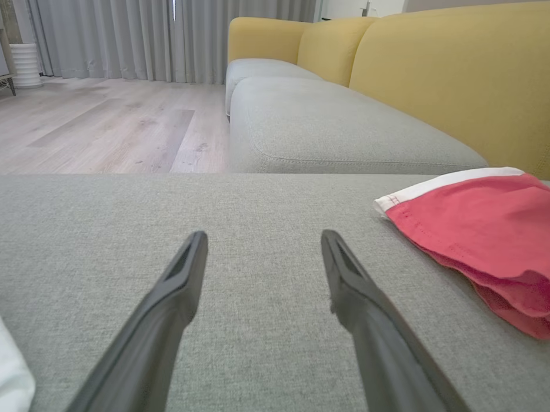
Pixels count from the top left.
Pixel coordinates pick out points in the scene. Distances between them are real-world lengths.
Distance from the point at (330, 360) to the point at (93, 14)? 3.88 metres or so.
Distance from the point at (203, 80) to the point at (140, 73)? 0.70 metres or so.
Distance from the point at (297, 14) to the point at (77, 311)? 3.70 metres or so.
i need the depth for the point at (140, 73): Close to 3.18 metres.
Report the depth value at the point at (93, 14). It's 2.85 metres away.
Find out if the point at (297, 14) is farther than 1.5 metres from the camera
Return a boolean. true
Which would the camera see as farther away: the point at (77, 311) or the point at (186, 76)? Probably the point at (186, 76).
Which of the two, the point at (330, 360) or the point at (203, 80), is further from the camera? The farther one is the point at (203, 80).
